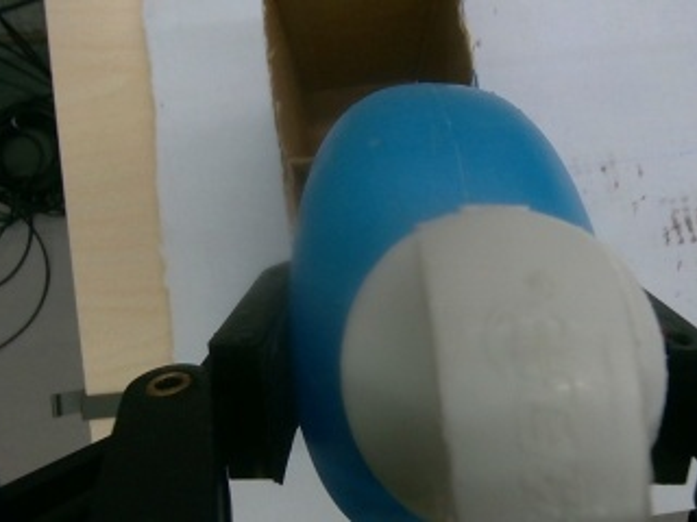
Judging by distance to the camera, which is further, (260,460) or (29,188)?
(29,188)

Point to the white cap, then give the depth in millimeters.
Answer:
[502, 368], 51 millimeters

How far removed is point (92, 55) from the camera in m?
0.43

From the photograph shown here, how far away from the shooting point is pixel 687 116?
37.7 cm

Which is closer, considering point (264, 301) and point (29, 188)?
point (264, 301)

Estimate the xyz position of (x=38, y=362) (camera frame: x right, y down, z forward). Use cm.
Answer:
(-68.7, 22.6, 111.5)

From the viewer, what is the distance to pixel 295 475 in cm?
39.3

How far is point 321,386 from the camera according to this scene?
0.08 m

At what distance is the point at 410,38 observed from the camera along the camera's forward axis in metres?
0.32

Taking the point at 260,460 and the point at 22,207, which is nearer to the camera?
the point at 260,460

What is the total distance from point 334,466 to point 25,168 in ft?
4.12

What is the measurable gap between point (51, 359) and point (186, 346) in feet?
2.93

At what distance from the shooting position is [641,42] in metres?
0.38

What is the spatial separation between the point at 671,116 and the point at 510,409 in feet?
1.45

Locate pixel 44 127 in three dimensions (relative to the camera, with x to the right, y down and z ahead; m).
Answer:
(-0.658, -0.292, 1.090)

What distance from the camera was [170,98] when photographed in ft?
1.35

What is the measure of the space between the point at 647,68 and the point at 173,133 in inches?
16.03

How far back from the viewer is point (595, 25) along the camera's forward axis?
0.38 m
